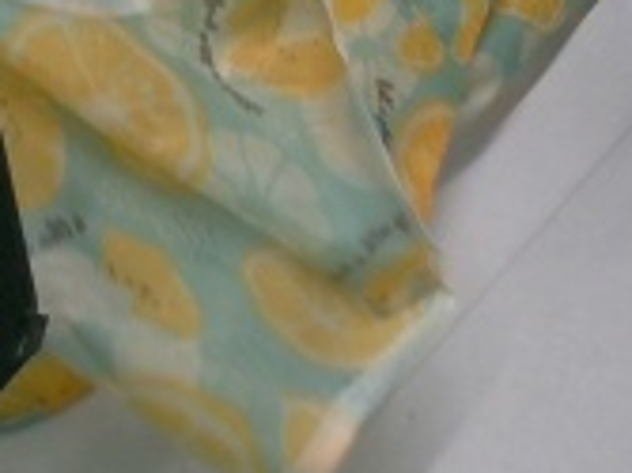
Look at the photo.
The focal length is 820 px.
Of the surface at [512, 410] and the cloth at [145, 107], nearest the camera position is the cloth at [145, 107].
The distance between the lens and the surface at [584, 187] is 12.4in.
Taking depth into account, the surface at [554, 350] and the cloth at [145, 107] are 6.1in apart.
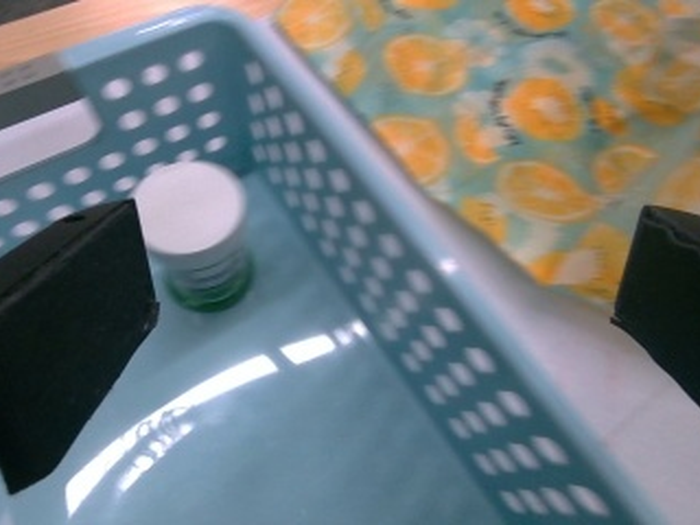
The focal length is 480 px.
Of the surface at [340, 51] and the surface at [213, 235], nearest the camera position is the surface at [213, 235].
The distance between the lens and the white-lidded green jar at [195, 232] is 6.5in.
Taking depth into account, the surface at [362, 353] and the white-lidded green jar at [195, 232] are 3.4in apart.
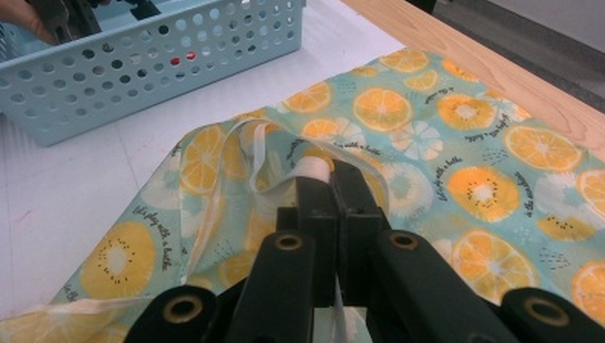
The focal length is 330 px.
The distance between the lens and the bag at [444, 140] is 10.7in.
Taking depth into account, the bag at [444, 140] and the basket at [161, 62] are 9.7in apart.
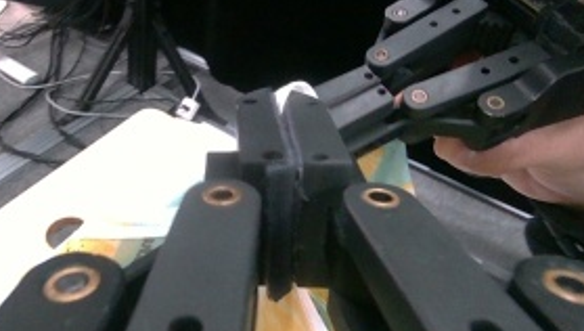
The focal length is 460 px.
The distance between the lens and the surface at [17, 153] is 52.0in.
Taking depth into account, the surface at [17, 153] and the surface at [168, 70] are 25.9in apart.
